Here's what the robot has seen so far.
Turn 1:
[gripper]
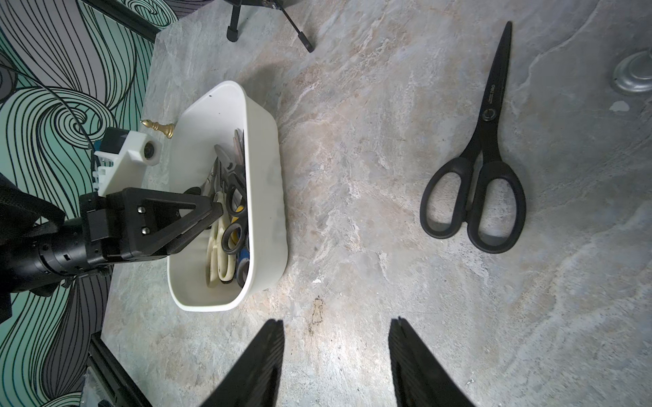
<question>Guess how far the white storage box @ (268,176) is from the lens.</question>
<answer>Around 26 cm.</answer>
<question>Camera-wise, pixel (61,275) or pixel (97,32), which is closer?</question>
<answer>Pixel (61,275), it seems.</answer>
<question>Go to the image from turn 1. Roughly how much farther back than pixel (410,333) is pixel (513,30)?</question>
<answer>Looks like 10 cm.</answer>
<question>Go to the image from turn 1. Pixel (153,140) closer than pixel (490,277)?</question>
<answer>Nope.</answer>
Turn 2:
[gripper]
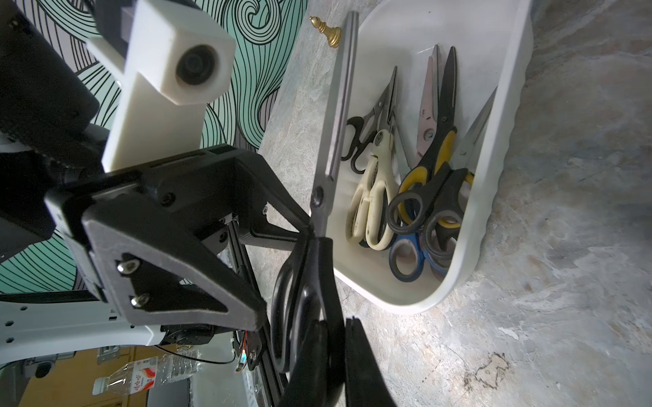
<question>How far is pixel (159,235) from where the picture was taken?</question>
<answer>Approximately 10 cm.</answer>
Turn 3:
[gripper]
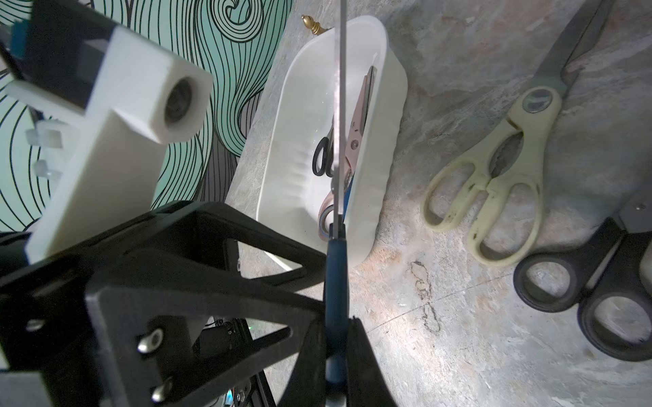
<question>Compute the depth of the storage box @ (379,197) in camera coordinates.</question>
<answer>Maybe 24 cm.</answer>
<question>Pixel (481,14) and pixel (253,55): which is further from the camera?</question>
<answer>My answer is pixel (253,55).</answer>
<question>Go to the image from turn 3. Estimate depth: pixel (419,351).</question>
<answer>Roughly 20 cm.</answer>
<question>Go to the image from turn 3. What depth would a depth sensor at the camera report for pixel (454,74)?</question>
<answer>Maybe 21 cm.</answer>
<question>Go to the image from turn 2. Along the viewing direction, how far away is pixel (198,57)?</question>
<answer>About 10 cm from the camera.</answer>
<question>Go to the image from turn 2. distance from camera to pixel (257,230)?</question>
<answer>Estimated at 18 cm.</answer>
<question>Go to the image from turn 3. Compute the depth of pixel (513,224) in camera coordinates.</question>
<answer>17 cm from the camera.</answer>
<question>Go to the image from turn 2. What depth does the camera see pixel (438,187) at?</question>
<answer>Estimated at 18 cm.</answer>
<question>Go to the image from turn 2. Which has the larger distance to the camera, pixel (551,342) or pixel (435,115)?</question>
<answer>Probably pixel (435,115).</answer>
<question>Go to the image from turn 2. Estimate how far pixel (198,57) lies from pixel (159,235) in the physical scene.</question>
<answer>~8 cm</answer>
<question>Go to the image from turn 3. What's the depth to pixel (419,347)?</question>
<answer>Roughly 20 cm.</answer>
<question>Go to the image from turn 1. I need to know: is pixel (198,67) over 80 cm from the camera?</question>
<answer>Nope.</answer>
